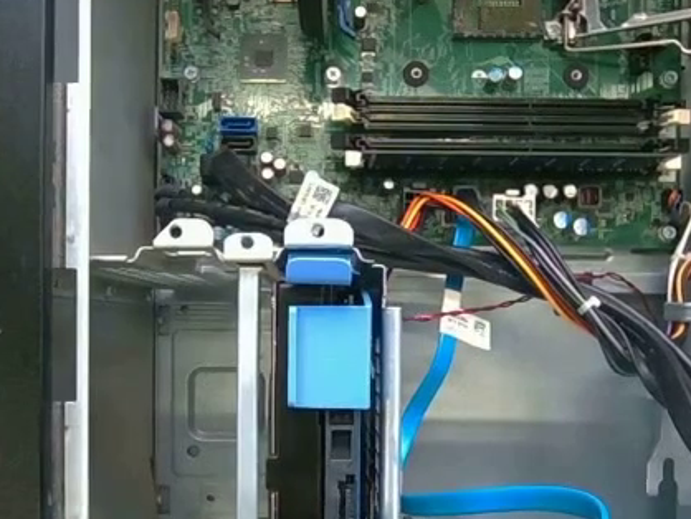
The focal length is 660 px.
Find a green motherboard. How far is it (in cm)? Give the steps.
Location: (440, 7)
Opposite edges: (162, 86), (680, 86)
Apparent span = 680 - 162 = 518 px
True span ≈ 24.1 cm
Distance from the camera = focal length * true span / apparent span = 660 * 24.1 / 518 = 30.7 cm
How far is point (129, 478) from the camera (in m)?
0.267
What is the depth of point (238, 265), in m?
0.170
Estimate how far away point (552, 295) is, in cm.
25.3
